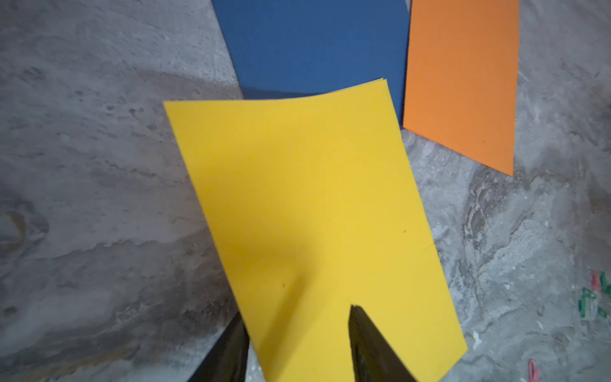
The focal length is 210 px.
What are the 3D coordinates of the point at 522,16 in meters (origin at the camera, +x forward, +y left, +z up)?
(0.235, -0.244, 0.184)

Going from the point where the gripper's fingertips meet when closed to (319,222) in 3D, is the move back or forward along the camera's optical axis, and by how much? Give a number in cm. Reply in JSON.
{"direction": "forward", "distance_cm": 2.5}

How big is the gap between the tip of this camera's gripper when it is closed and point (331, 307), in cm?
3.0

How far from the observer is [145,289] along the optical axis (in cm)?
9.9

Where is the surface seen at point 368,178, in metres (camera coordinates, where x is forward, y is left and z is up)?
(0.139, -0.045, 0.010)

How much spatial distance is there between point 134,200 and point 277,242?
6.8 centimetres

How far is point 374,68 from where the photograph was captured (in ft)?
0.507

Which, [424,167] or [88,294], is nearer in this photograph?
[88,294]

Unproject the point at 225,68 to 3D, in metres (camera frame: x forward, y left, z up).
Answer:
(0.117, 0.041, 0.065)

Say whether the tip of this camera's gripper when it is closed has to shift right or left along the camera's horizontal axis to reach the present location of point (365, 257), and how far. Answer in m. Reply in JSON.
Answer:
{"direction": "right", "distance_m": 0.040}

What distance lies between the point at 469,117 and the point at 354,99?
0.128 meters

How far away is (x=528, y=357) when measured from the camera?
20.6 cm

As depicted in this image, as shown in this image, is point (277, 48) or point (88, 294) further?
point (277, 48)

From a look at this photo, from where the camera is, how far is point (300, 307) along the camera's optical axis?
0.110m

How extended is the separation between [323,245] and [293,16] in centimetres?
13.2

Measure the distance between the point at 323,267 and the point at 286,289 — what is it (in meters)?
0.024

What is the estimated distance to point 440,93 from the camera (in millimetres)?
179

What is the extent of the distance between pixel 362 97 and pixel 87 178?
15.4cm

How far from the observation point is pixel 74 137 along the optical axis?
9.3cm

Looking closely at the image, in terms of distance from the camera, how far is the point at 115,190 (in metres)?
0.097

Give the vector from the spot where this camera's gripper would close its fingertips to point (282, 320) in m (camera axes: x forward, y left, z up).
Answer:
(0.010, 0.009, -0.007)

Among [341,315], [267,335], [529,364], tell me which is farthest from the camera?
[529,364]

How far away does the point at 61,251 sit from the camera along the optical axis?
0.089 meters

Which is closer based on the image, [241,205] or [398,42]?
[241,205]

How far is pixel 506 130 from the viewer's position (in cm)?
21.2

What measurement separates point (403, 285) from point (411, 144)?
0.097 m

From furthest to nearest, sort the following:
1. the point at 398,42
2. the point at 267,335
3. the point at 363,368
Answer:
1. the point at 398,42
2. the point at 267,335
3. the point at 363,368
